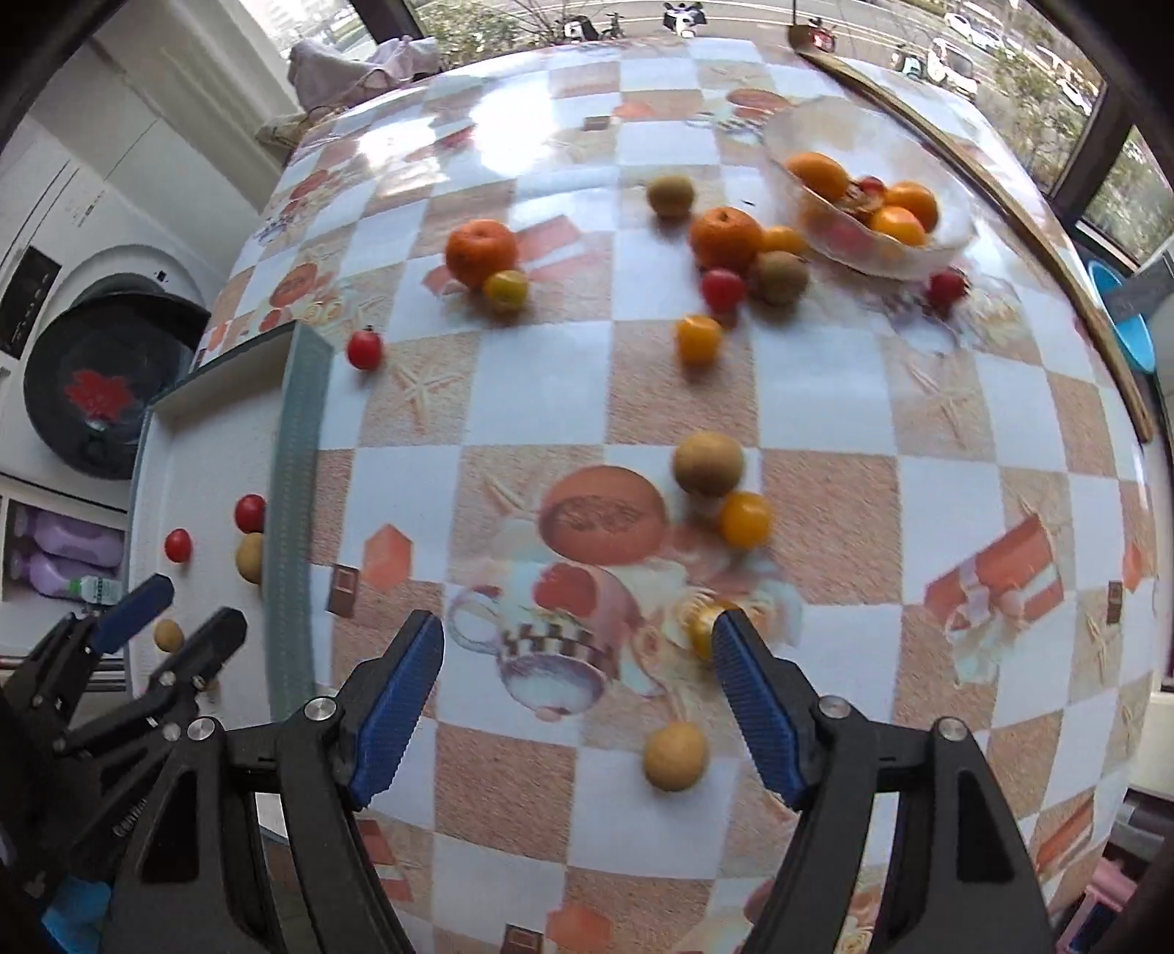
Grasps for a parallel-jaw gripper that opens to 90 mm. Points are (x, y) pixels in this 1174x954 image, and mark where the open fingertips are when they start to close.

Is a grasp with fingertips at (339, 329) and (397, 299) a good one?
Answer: No

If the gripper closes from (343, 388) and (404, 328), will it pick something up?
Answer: Yes

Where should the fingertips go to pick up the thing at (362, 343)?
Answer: [[340, 371], [401, 336]]

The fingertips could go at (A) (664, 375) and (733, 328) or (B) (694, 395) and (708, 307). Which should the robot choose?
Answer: A

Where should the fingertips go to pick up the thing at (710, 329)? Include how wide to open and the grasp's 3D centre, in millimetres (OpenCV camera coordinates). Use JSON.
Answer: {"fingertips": [[650, 343], [742, 352]], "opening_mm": 41, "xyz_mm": [53, -68, 185]}

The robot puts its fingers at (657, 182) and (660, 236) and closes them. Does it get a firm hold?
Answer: Yes

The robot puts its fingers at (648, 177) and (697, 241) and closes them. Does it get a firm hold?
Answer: No

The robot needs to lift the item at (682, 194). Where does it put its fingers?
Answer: [[613, 209], [728, 205]]

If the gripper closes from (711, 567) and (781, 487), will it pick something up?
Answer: Yes

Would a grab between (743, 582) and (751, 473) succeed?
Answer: No

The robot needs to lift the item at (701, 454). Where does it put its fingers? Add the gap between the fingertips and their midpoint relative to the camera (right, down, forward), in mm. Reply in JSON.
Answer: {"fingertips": [[682, 532], [765, 451]], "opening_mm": 48, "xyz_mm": [58, -4, 169]}

